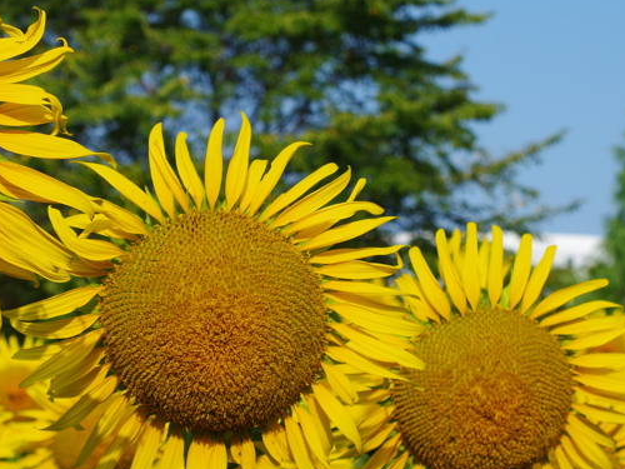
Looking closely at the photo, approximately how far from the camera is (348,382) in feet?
7.45

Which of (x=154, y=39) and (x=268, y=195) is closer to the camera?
(x=268, y=195)

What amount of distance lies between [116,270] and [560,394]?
4.07 feet

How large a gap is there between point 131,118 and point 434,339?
26.1 metres

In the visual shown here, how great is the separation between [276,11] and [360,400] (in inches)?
1189

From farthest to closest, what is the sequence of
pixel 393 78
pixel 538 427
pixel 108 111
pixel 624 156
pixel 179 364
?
pixel 624 156, pixel 393 78, pixel 108 111, pixel 538 427, pixel 179 364

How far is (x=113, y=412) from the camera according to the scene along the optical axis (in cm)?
216

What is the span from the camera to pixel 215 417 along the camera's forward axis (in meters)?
2.15

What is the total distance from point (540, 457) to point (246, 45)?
1209 inches

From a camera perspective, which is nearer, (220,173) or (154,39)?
(220,173)

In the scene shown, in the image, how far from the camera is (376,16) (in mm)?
31415

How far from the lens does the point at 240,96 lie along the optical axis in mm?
32125

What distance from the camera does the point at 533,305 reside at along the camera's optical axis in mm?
2818

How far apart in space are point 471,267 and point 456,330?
19cm

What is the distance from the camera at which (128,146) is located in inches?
1189

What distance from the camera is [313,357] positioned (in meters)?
2.23

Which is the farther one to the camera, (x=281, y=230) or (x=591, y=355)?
(x=591, y=355)

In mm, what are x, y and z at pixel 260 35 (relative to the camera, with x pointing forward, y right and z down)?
(30000, -1557, -5952)

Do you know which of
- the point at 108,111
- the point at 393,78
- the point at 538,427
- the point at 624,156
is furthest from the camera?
the point at 624,156

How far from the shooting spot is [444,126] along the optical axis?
3078 centimetres

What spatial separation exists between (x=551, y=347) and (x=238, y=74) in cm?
3011

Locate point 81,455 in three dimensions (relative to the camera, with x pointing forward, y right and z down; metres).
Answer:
(2.18, -0.50, 0.48)

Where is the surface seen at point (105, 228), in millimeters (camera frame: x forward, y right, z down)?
(2120, -442, -13)
